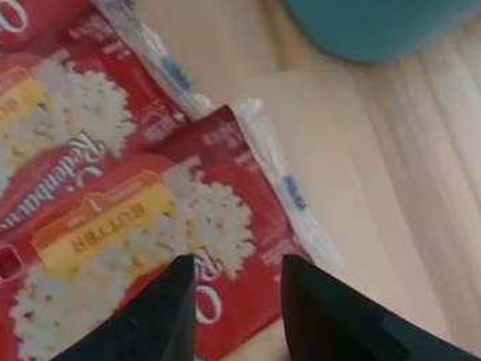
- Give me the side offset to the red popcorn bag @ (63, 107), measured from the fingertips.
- Left 7.7 centimetres.
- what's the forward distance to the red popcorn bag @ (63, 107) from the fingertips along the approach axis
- 12.0 centimetres.
